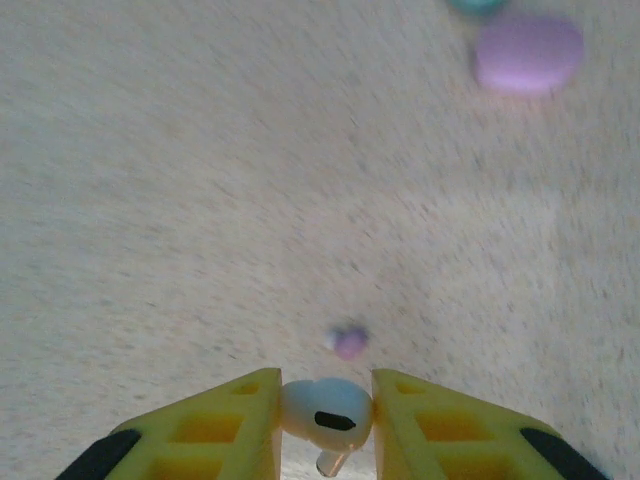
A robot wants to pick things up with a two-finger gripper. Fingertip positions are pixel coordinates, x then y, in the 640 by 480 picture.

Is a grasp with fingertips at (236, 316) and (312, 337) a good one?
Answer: No

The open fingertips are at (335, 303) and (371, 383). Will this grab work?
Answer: Yes

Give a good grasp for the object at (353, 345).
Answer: [[310, 333], [393, 354]]

